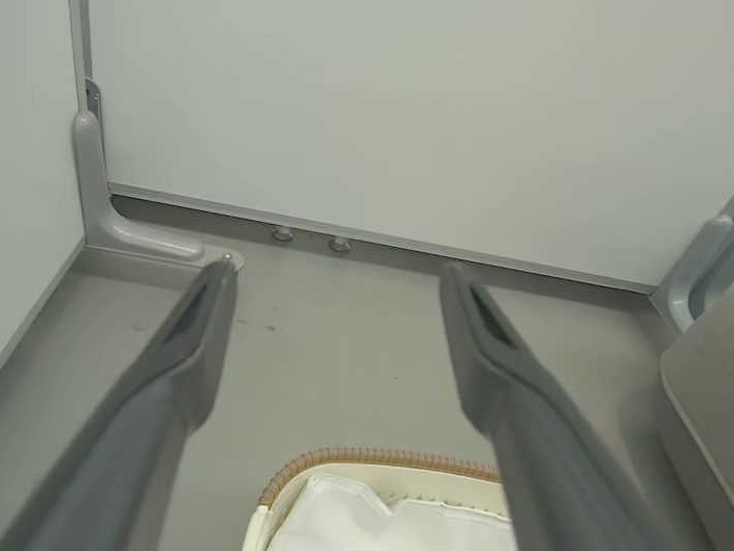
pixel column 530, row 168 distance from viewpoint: 75.2 centimeters
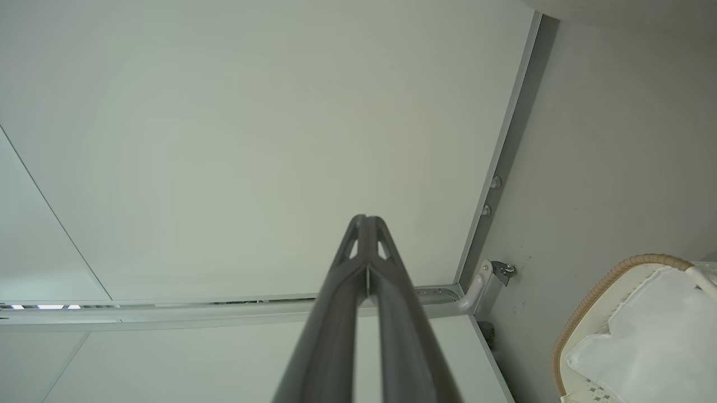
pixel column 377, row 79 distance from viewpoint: 59.4 centimeters
